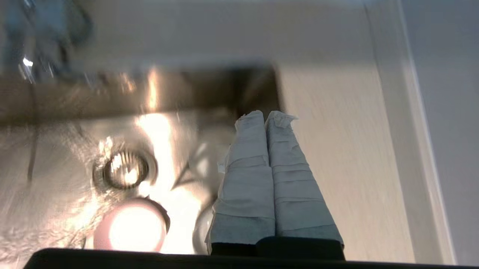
**Question:** Could you check which is nearer to the camera, the pink bowl or the counter? Tell me briefly.
**Answer:** The counter is nearer.

**Question:** Can you tell whether the drain is broader than 200 millimeters? Return a boolean.
**Answer:** False

**Question:** How far off is the drain from whoever took this picture? Tell me briefly.
**Answer:** The drain sits about 498 millimeters away.

